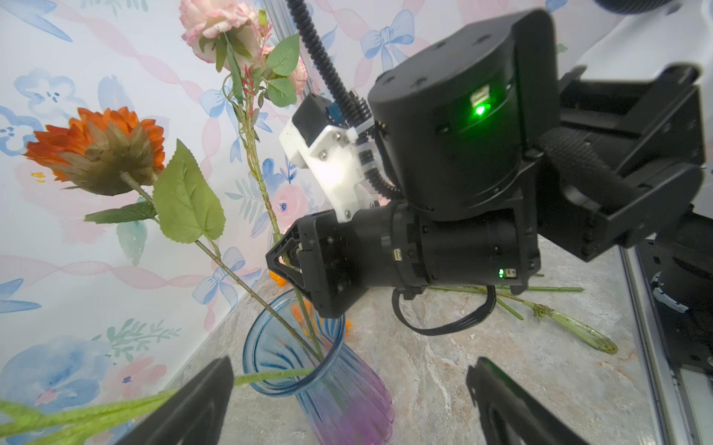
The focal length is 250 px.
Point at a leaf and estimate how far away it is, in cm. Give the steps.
Position in the image: (191, 217)
Endpoints: (157, 212), (207, 183)
Span in the image = √((207 − 157)² + (212 − 183)²) = 58 px
Physical span ≈ 5.5 cm
Distance = focal length × physical span ÷ span in the image = 250 × 5.5 ÷ 58 = 23.7 cm
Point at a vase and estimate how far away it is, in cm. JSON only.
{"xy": [342, 396], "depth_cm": 25.6}
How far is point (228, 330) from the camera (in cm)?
57.5
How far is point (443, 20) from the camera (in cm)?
52.6
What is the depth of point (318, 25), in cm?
65.9
